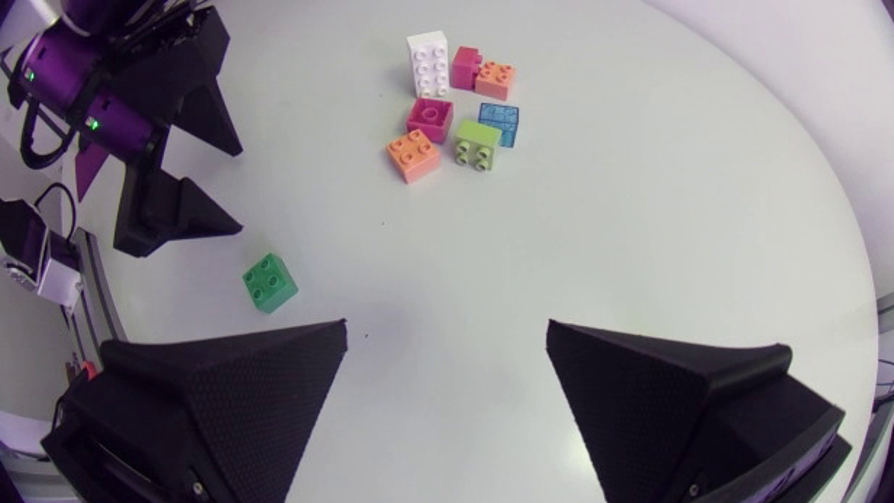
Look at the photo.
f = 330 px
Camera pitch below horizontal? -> 70°
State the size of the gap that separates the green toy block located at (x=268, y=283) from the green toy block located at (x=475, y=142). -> 15.3 cm
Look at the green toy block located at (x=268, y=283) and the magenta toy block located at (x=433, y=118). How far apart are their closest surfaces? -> 14.2 cm
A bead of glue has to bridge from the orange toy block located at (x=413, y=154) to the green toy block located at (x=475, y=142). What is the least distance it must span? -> 1.3 cm
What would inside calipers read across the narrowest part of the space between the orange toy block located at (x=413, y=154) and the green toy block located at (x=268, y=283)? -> 11.1 cm
